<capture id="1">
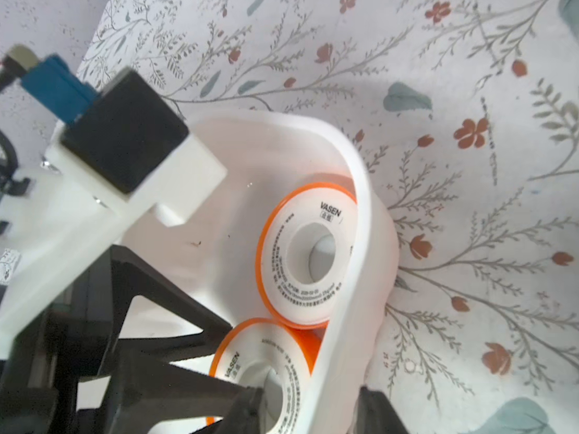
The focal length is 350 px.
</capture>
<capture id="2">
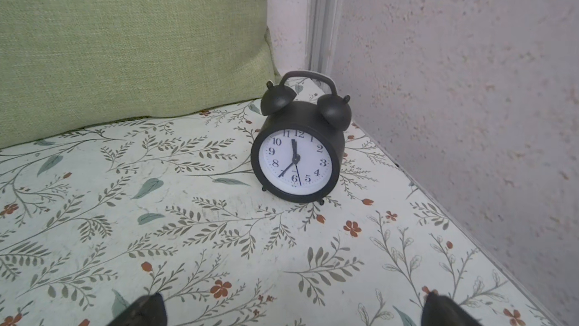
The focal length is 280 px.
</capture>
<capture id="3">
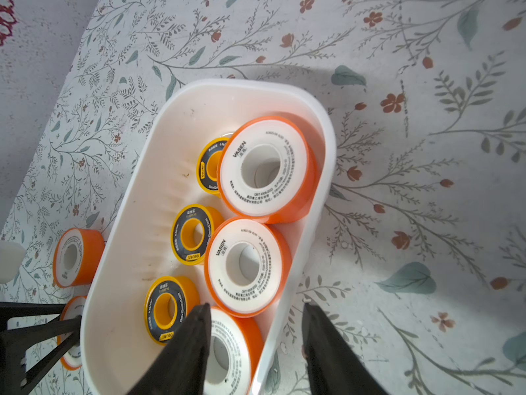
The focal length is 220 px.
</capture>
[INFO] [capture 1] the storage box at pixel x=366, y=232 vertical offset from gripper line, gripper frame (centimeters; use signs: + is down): -2.3
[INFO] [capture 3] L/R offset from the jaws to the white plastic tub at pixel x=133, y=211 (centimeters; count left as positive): +11.2
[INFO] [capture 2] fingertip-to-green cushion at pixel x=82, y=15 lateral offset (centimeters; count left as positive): +21.3
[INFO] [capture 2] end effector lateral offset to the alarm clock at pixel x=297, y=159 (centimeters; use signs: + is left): -0.3
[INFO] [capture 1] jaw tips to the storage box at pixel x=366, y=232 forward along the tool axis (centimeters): 5.2
